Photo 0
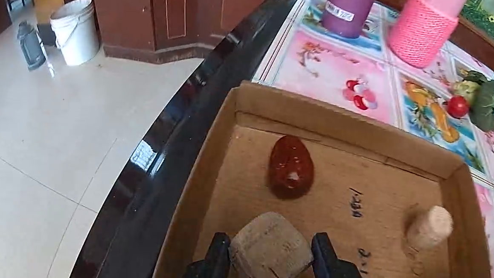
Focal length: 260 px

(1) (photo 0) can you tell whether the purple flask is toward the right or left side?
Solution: right
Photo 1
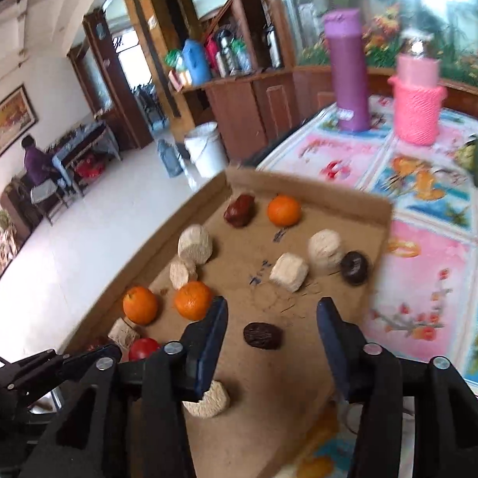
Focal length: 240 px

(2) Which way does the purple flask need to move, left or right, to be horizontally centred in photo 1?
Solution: left
